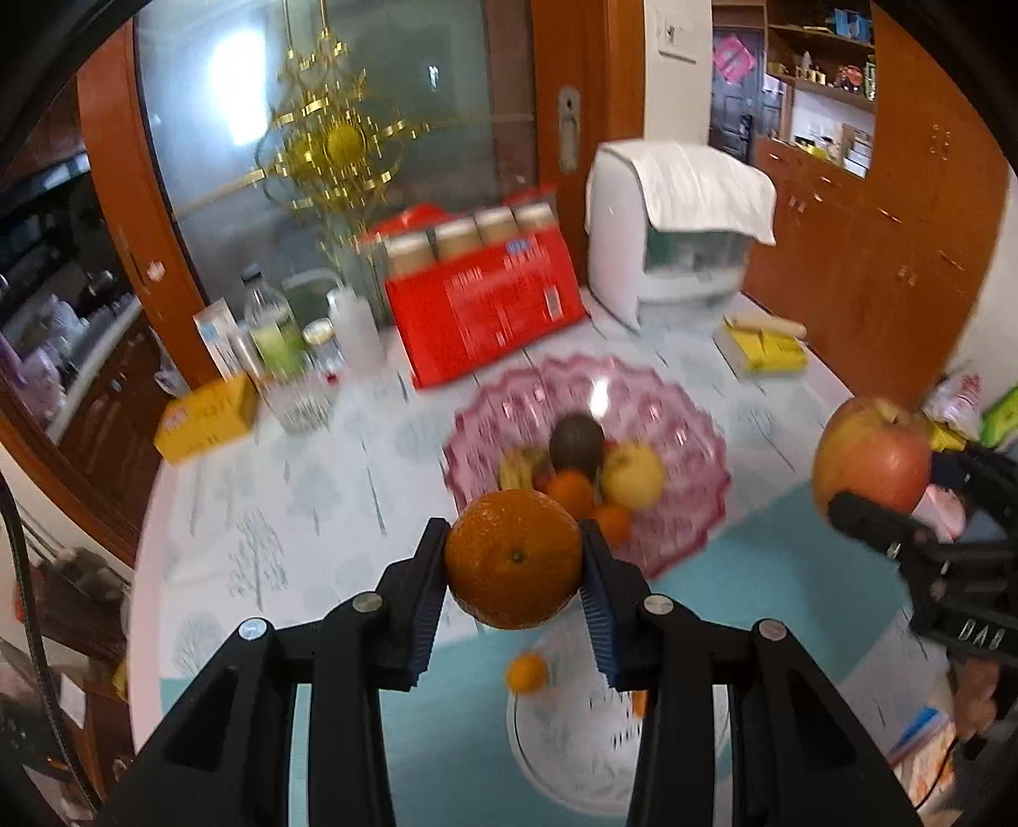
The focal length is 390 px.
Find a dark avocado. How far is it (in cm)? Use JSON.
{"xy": [578, 437], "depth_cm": 37.6}
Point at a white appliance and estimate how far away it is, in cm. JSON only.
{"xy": [676, 216], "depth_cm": 41.5}
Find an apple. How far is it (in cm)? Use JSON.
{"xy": [634, 475], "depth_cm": 34.7}
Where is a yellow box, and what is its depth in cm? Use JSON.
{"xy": [210, 417], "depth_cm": 46.1}
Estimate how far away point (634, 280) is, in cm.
51.4
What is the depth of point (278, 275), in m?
0.54
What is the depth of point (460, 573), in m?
0.10
